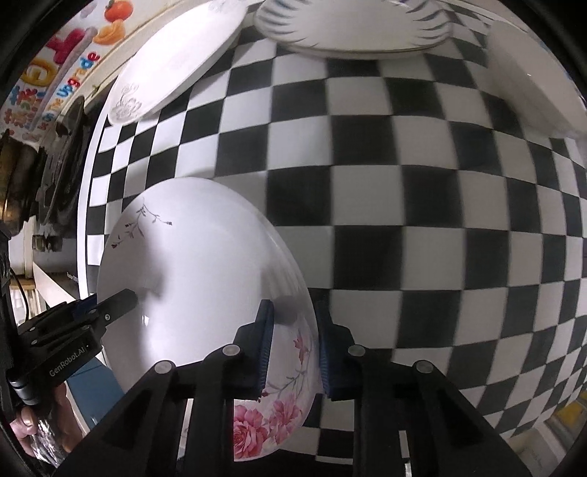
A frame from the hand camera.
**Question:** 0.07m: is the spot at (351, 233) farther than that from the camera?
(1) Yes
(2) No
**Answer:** 1

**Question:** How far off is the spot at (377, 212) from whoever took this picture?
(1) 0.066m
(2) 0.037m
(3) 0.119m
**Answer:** 3

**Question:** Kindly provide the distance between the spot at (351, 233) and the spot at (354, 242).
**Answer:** 0.005m

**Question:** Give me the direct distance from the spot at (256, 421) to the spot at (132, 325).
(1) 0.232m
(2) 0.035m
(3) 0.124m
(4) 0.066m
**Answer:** 3

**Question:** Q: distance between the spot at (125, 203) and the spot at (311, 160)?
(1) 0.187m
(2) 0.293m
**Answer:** 1

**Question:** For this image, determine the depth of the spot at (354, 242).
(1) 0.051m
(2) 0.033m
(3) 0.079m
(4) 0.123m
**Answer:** 4

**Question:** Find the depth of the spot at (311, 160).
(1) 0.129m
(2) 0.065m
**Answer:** 1

